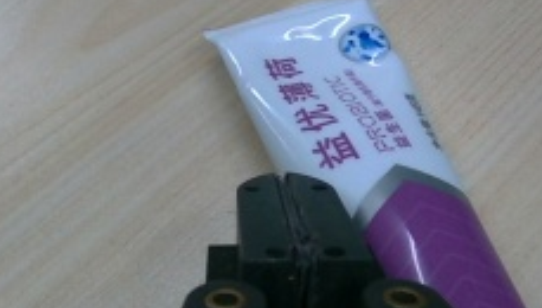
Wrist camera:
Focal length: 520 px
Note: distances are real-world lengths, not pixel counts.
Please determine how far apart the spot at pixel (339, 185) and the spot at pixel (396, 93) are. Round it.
about 0.04 m
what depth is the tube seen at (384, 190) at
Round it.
about 0.10 m
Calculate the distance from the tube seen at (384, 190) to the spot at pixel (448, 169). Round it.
about 0.03 m
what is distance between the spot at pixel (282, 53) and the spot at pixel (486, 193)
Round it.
about 0.06 m
